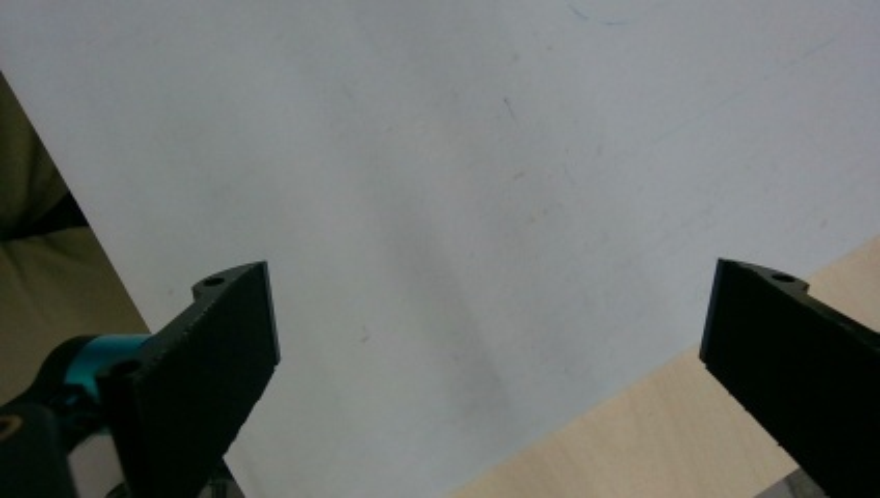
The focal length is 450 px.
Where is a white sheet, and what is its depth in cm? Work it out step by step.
Position in the image: (490, 167)
Edges: (108, 249), (845, 249)
Size in pixels = 845 - 108 = 737 px
Physical size ~ 44.6 cm
Distance = focal length * physical size / size in pixels = 450 * 44.6 / 737 = 27.2 cm
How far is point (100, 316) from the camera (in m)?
0.347
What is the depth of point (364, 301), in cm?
25.7
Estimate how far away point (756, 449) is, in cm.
29.9
